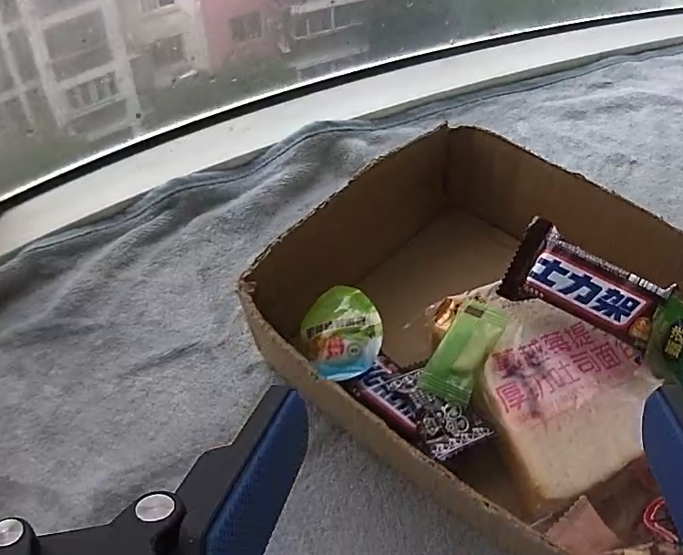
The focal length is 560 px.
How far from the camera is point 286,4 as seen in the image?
36.6cm

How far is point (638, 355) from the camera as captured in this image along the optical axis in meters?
0.23

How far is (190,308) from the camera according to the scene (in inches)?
12.69

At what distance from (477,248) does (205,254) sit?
6.67 inches

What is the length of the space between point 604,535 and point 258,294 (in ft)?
0.61

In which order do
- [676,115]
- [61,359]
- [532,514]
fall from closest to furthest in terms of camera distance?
[532,514] → [61,359] → [676,115]

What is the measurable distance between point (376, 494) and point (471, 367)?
0.07m

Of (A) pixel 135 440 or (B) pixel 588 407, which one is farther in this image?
(A) pixel 135 440

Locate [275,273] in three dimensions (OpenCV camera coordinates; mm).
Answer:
(-32, -2, 269)

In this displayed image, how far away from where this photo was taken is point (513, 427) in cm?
21.7

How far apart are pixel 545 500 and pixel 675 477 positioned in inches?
4.93

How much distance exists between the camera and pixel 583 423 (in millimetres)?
214

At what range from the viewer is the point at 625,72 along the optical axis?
463mm

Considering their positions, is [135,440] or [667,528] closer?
[667,528]

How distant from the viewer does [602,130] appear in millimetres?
407

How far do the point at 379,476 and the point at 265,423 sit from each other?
0.16 m

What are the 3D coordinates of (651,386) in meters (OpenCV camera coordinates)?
(0.135, 0.051, 0.218)

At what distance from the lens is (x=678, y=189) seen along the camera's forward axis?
35.8 cm

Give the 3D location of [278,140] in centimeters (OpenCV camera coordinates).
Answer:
(-4.8, -9.8, 39.8)

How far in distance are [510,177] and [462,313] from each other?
107mm

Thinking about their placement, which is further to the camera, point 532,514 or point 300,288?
point 300,288

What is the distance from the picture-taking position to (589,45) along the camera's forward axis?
473 mm

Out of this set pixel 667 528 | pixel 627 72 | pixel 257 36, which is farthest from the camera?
pixel 627 72
